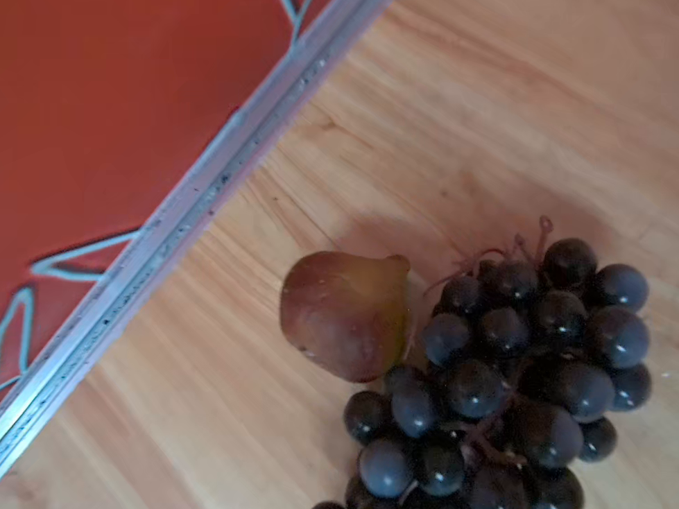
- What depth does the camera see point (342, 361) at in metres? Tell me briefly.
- Approximately 0.168 m.
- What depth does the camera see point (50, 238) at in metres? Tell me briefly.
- Approximately 0.237 m.
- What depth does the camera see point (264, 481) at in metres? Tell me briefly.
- Approximately 0.202 m.
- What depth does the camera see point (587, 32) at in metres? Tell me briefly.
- Approximately 0.239 m.
